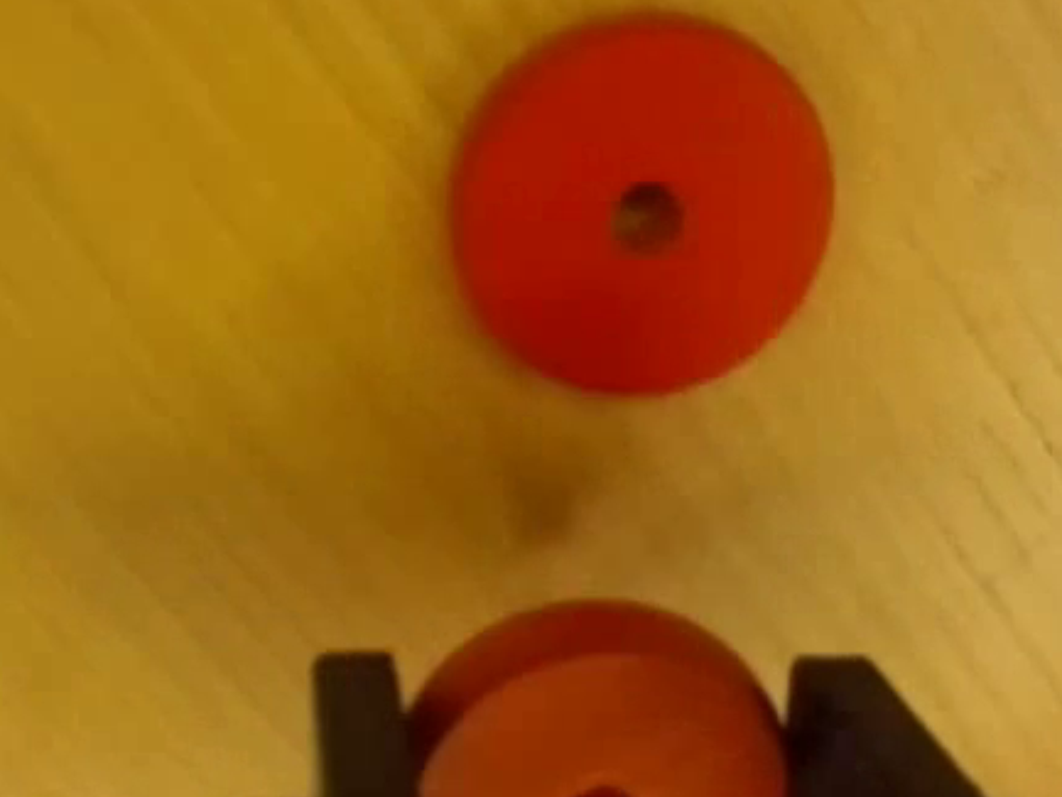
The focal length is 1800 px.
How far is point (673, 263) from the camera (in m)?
0.17
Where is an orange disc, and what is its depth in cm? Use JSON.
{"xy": [611, 776], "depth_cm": 16.3}
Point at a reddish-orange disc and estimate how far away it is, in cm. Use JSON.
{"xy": [643, 180], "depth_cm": 17.0}
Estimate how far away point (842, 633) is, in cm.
20.3
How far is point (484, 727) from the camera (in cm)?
16.2
